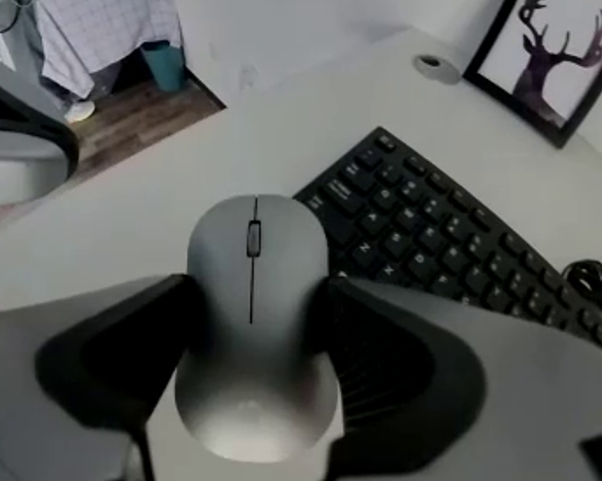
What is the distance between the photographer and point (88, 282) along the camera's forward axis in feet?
0.497

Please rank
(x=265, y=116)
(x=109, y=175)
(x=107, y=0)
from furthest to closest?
(x=107, y=0), (x=265, y=116), (x=109, y=175)

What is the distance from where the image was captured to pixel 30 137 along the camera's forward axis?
5.9 cm

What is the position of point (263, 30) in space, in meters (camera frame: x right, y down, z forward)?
(-0.091, -0.575, 0.572)

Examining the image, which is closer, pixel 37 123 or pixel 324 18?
pixel 37 123

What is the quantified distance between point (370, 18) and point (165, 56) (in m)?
1.182

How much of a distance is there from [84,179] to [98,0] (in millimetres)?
853

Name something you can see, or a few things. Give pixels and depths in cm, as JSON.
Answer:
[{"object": "grey mouse", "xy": [252, 312], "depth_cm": 10.0}, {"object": "keyboard", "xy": [450, 233], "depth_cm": 17.0}]

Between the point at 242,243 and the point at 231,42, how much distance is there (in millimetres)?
940

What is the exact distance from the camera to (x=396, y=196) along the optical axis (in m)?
0.180

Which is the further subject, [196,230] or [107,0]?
[107,0]

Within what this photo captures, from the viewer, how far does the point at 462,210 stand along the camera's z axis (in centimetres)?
17.9

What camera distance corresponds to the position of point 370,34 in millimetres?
380

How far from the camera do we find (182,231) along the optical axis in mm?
173

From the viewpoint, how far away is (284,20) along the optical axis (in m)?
0.492

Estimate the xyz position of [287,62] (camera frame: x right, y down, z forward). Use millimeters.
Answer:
(-24, -469, 594)

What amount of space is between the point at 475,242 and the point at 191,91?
151.4 cm

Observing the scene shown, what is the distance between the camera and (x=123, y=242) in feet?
0.540
